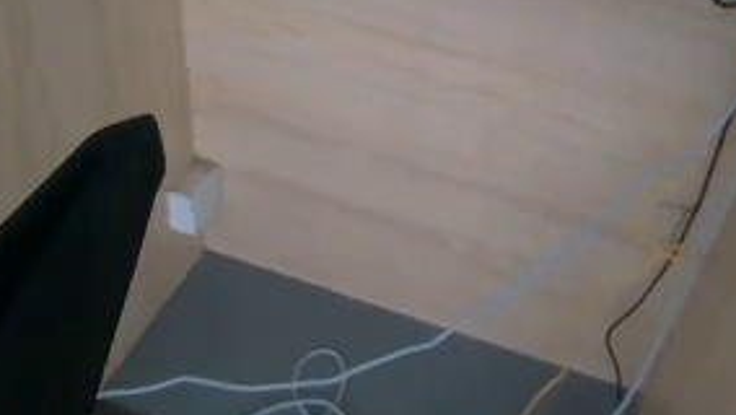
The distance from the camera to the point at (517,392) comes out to 1267 millimetres.
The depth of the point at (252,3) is 1020 millimetres.
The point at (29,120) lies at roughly 890 millimetres from the camera.
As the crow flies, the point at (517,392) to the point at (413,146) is 424 millimetres.
